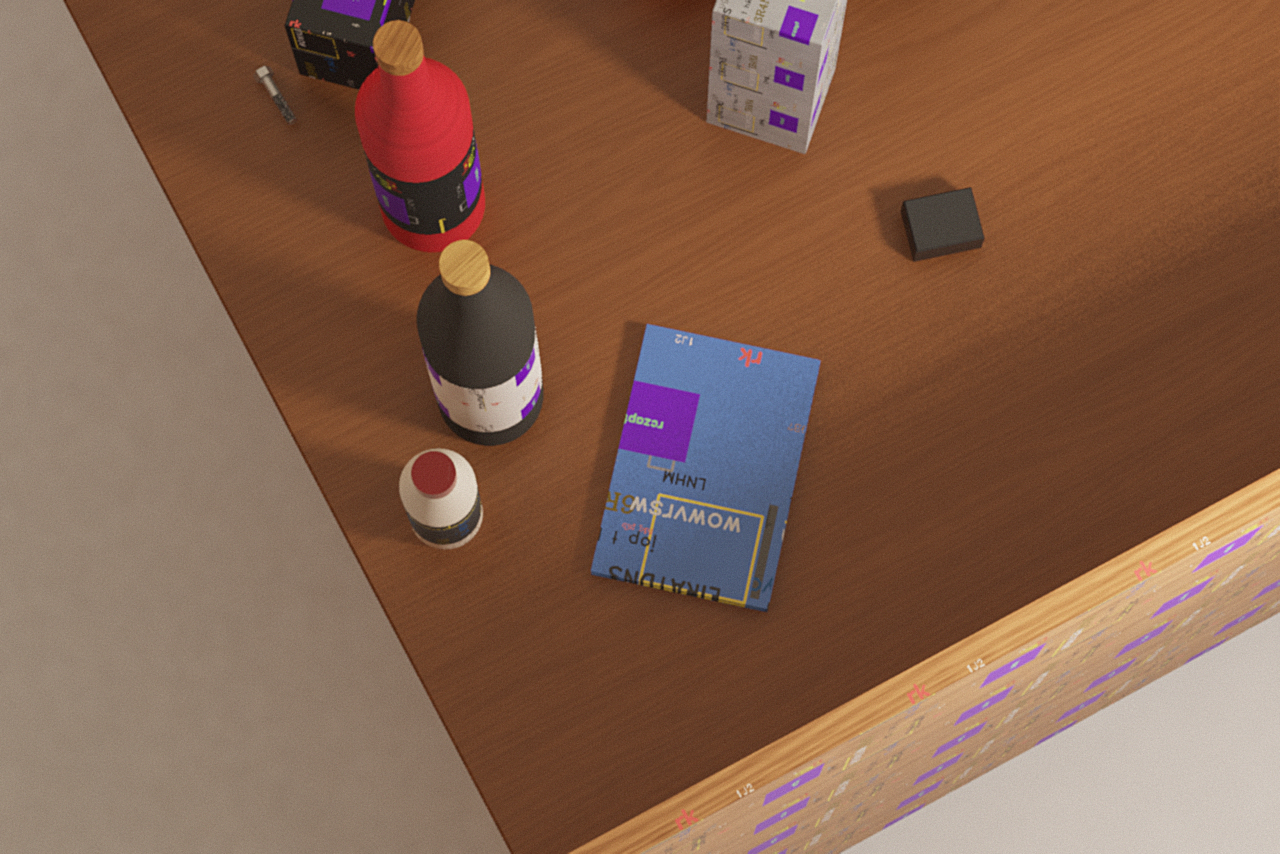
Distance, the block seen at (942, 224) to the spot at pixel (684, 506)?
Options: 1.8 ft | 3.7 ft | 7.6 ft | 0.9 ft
0.9 ft
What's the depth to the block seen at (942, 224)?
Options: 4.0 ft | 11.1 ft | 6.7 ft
6.7 ft
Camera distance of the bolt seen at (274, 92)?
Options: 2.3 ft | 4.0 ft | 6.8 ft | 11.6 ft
6.8 ft
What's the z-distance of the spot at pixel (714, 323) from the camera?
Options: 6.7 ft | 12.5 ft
6.7 ft
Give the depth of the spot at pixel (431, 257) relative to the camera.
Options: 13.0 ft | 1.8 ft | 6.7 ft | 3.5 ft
6.7 ft
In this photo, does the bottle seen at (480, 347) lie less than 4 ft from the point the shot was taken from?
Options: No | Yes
No
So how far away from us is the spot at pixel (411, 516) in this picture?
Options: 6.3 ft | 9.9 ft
6.3 ft
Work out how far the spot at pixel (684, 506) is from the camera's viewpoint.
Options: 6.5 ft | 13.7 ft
6.5 ft
